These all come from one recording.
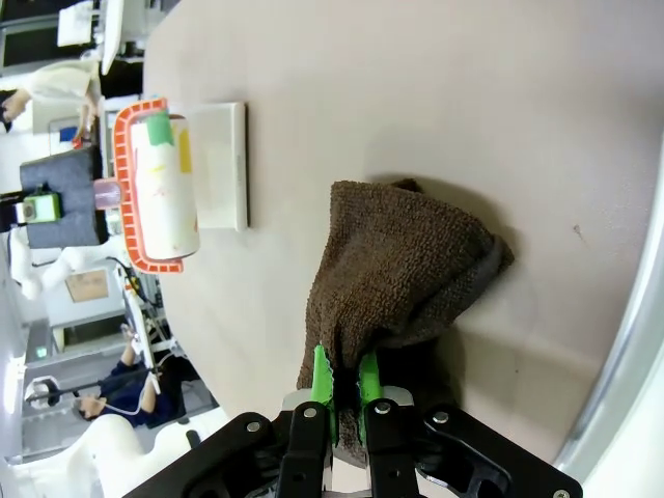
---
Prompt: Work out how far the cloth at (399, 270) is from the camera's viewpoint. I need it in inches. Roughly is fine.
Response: 5

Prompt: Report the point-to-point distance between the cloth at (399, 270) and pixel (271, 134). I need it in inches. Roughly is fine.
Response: 7

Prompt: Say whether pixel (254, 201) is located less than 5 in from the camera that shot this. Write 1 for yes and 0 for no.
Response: 0

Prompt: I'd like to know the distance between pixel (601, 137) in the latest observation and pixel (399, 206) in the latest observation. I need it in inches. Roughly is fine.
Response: 3

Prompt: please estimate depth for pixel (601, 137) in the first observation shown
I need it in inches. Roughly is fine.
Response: 4

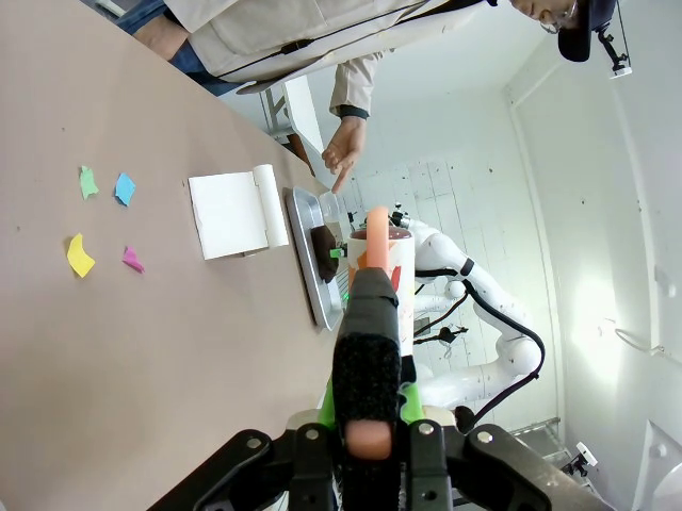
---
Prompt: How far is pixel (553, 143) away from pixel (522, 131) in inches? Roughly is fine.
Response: 27

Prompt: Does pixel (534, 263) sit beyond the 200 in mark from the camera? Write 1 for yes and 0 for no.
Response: 0

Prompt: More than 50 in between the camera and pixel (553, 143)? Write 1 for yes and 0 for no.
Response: 1

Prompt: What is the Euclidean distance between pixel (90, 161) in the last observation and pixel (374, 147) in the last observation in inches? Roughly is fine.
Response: 151

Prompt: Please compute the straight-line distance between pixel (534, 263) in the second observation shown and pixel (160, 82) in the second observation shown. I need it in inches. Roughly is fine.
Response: 155

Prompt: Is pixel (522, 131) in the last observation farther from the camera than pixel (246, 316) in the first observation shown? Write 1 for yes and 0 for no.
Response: 1

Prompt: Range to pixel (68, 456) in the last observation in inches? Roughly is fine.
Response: 7

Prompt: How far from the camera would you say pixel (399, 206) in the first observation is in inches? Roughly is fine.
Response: 5

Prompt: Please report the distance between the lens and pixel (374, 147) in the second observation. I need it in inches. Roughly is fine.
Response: 153

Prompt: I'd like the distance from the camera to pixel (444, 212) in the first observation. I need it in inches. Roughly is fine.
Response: 5

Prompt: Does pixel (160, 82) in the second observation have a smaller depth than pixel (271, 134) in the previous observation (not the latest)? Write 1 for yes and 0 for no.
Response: 0

